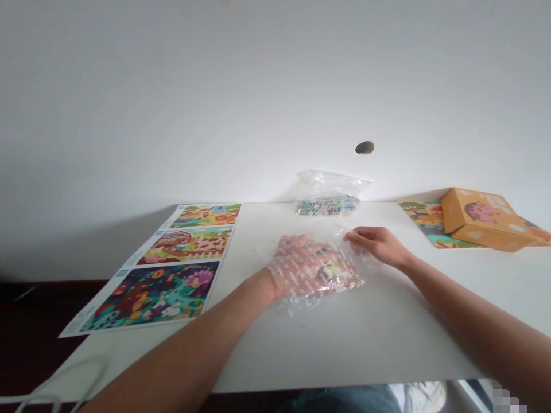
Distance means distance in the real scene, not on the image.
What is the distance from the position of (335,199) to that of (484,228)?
332 millimetres

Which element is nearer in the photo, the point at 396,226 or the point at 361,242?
the point at 361,242

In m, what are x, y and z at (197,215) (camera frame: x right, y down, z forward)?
(-0.200, 0.030, 0.537)

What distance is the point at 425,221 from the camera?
39.2cm

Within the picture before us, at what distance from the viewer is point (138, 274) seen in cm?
38.6

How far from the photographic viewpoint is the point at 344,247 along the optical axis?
0.975 feet

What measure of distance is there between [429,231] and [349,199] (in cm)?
22.0

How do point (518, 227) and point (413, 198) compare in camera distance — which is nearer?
point (518, 227)

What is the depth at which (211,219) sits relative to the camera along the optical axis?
0.512m

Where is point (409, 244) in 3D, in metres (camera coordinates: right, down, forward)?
(0.294, 0.111, 0.342)

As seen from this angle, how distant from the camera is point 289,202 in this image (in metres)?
0.542

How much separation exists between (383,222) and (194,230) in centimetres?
46.2

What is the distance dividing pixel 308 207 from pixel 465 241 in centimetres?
37.6

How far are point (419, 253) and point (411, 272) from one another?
0.436 feet

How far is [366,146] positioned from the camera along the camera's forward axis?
0.388 metres

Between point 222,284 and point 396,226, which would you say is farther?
point 396,226

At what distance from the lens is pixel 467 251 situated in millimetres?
301

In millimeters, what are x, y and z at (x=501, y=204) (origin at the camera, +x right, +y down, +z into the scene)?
(552, -5, 327)

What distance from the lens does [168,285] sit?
0.355m

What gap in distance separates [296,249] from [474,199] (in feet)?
1.598

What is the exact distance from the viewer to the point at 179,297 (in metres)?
0.331
